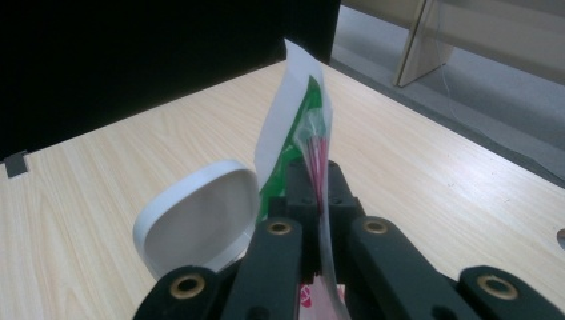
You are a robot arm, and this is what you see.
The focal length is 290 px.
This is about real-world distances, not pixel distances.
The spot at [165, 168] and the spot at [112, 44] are 366 mm apart.
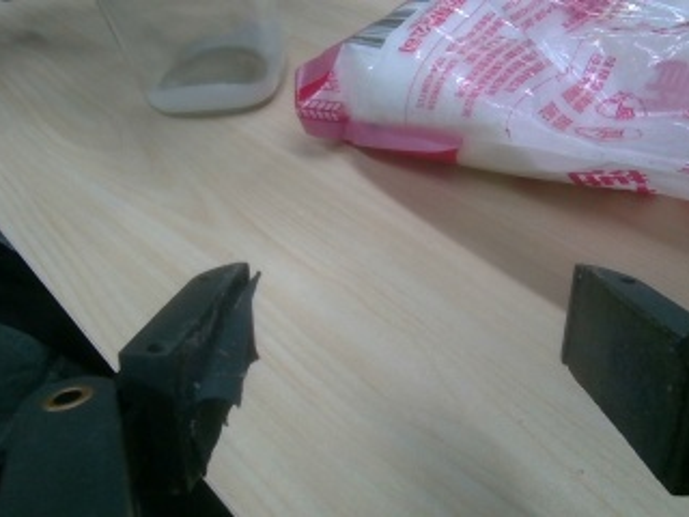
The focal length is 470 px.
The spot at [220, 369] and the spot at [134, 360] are 19 mm apart.
